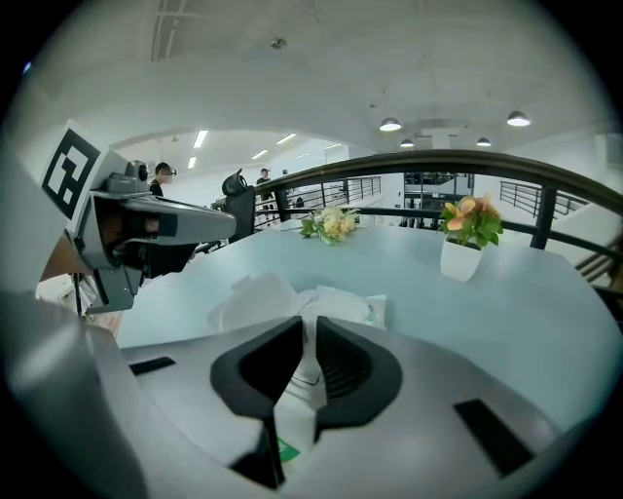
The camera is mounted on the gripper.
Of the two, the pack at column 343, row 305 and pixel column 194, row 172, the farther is pixel column 194, row 172.
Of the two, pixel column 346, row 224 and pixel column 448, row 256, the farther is pixel column 346, row 224.
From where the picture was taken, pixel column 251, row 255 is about 16.9 in away.
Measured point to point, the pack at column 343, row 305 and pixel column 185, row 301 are 12.9 in apart.
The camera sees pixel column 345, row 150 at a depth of 176.6 in.
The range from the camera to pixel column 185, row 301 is 9.8 in.
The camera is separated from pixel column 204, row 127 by 62.8 in.
